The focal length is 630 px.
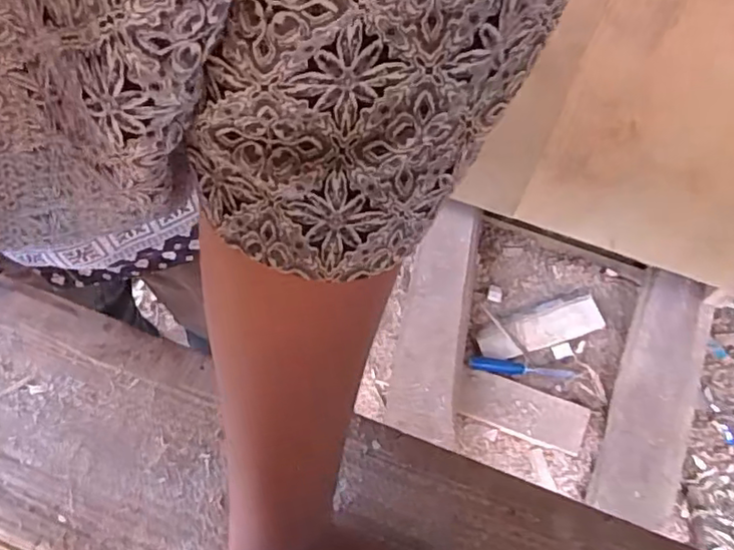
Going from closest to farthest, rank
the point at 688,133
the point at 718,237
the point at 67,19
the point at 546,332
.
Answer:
the point at 67,19
the point at 688,133
the point at 718,237
the point at 546,332

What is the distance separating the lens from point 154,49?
143 millimetres

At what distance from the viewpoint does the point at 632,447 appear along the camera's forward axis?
1.16 meters

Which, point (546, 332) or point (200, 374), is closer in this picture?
point (200, 374)

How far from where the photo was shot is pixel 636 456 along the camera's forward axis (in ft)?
3.77

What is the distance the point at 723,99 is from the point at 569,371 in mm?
554

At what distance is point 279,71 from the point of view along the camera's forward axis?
0.17m

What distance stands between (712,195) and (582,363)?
1.285 ft

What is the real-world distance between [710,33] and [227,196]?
2.751ft

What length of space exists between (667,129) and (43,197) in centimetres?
94.7

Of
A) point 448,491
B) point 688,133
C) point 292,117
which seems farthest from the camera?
point 688,133

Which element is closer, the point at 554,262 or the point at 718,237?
the point at 718,237

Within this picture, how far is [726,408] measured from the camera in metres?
1.29

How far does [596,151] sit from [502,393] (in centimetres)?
45.5

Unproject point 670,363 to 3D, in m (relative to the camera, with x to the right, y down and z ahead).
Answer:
(0.599, 0.175, 1.296)

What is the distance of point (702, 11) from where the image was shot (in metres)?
0.81

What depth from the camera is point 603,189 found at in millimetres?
1080

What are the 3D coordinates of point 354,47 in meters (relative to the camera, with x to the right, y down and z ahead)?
(-0.004, -0.061, 0.172)

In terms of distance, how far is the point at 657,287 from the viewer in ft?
4.39

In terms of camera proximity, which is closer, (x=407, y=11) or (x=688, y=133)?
(x=407, y=11)

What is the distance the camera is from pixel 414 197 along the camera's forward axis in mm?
211

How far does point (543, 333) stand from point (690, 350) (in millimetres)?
285

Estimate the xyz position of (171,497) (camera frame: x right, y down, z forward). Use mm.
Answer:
(-123, 141, 393)
